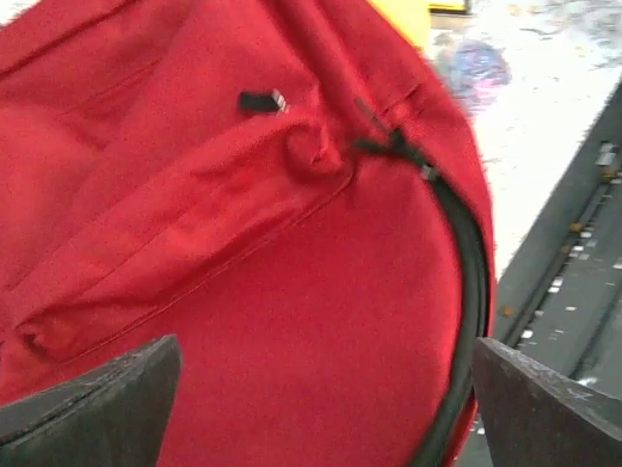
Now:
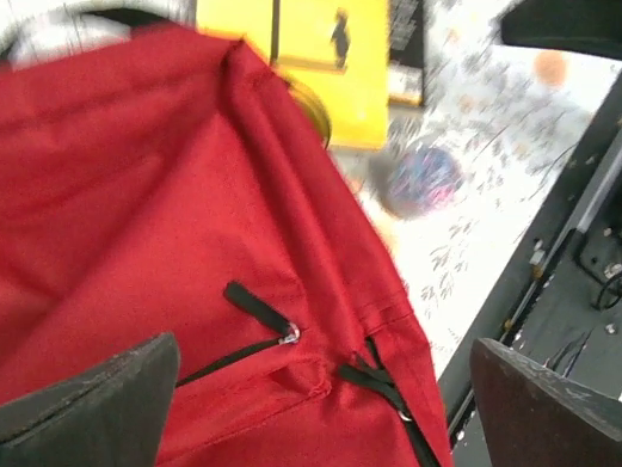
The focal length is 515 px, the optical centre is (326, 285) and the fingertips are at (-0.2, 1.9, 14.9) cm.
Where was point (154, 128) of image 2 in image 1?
[192, 1]
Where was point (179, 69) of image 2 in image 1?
out of view
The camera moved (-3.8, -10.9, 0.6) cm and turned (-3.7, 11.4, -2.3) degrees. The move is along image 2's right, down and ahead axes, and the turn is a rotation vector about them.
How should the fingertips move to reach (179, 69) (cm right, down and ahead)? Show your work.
In image 1: out of view, so can't triangulate
Depth ≈ 30.3 cm
Right of the camera = (x - centre x) * depth / focal length = (179 - 326) * 30.3 / 515 = -8.6 cm
Down from the camera = (y - centre y) * depth / focal length = (69 - 285) * 30.3 / 515 = -12.7 cm
Offset = (right, down, depth) - fingertips = (-8.6, -12.7, 30.3) - (-0.2, 1.9, 14.9) = (-8.4, -14.6, 15.4) cm
Between the fingers? no
